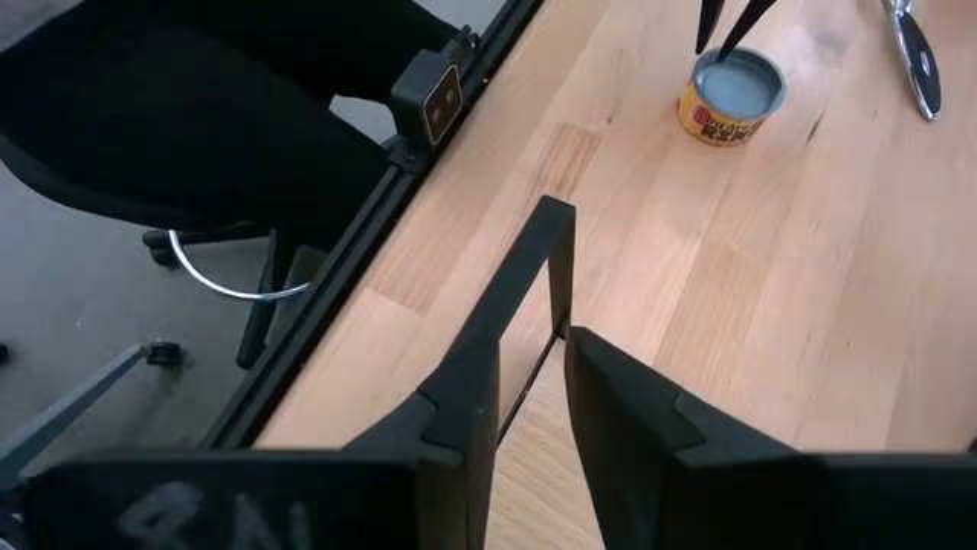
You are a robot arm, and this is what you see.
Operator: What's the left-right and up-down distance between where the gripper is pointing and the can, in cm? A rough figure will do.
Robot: Right: 17 centimeters, up: 6 centimeters
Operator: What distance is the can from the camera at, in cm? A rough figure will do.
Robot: 35 centimeters
